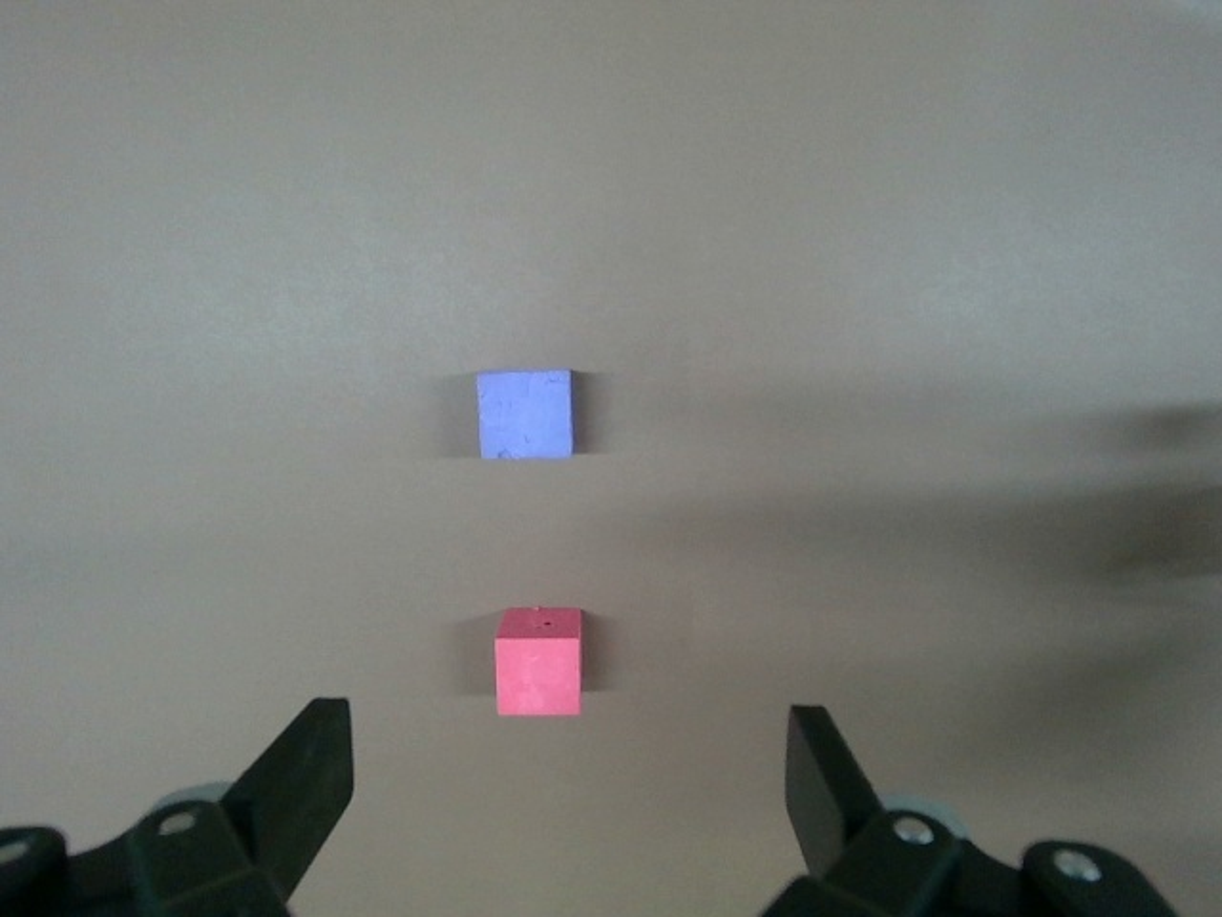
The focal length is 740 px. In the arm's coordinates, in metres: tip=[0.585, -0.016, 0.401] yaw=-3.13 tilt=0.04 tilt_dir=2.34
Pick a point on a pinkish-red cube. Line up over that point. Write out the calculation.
Pinkish-red cube: at (539, 661)
Where the gripper would land: (588, 485)
Error right in the image ~ -0.036 m
Error up in the image ~ -0.118 m
Image right, in the arm's axes = (cos(yaw), sin(yaw)) = (cos(-3.13), sin(-3.13)) = (-1.000, -0.012)
Image up, in the arm's axes = (-sin(yaw), cos(yaw)) = (0.012, -1.000)
Move = error right * image right + error up * image up = -0.036 * (-1.000, -0.012) + (-0.118) * (0.012, -1.000) = (0.035, 0.118) m
Goal = tip + move = (0.585, -0.016) + (0.035, 0.118) = (0.620, 0.102) m
Length of the move = sqrt(0.035**2 + 0.118**2) = 0.123 m
Already lined up (within 0.02 m)? 0.123 >= 0.02, so no
